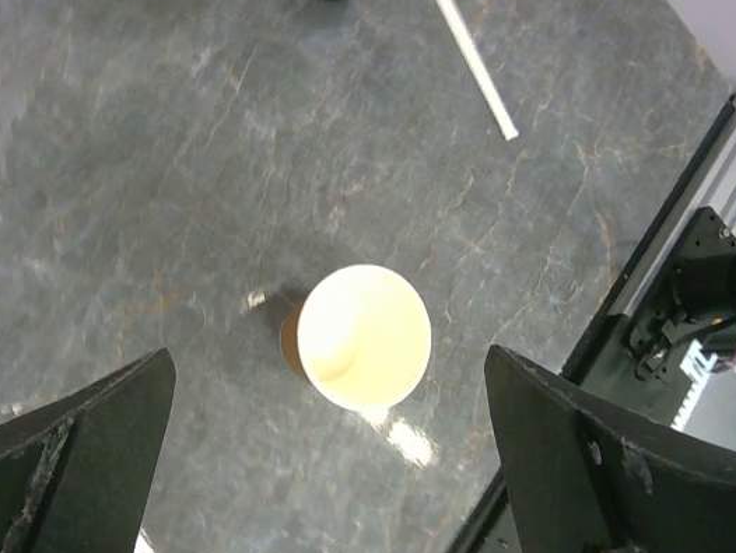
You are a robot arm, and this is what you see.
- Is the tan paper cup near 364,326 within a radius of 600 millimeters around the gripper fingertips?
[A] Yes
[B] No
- A
